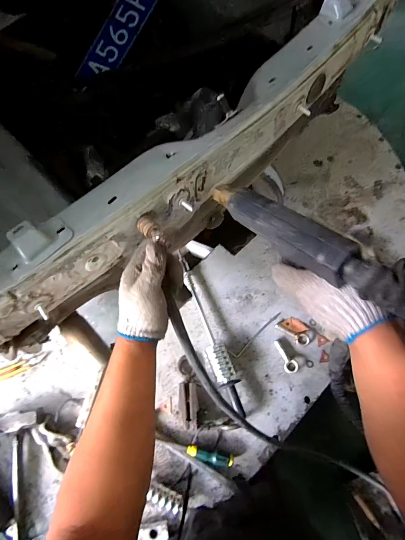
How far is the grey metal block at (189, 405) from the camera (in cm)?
83.4
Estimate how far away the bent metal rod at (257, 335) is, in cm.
92.8
